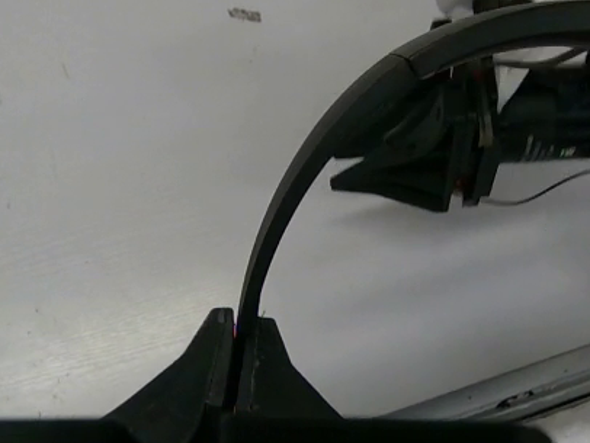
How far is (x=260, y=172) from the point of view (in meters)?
0.514

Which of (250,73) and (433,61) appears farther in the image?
(250,73)

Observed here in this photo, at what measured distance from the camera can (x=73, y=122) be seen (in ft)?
1.671

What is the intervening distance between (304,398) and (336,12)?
0.520 metres

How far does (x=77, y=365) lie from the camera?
463 mm

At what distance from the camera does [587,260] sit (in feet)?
1.709

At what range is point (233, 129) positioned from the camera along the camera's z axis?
0.520 m

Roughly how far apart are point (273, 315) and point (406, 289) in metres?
0.118

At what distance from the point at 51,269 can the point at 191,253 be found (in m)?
0.120

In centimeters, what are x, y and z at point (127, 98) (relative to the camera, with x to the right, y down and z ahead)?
(-15.3, -11.2, 51.9)

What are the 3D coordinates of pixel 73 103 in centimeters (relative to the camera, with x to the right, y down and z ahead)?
(-20.1, -10.6, 51.3)

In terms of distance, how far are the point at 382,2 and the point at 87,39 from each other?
279 millimetres

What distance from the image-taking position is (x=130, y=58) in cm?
52.7

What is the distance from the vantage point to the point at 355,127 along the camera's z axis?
0.371ft

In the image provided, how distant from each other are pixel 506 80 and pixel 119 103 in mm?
338

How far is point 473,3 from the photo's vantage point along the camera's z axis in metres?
0.275

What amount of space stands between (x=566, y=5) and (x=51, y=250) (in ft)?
1.516

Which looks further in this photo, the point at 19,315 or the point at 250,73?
the point at 250,73

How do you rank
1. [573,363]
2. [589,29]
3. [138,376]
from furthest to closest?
[573,363], [138,376], [589,29]

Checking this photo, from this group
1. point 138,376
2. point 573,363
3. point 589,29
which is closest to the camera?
point 589,29

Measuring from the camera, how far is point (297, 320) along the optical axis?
19.18 inches

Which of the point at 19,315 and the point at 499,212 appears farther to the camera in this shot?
the point at 499,212

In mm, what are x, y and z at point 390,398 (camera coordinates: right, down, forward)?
(81, 151, 479)
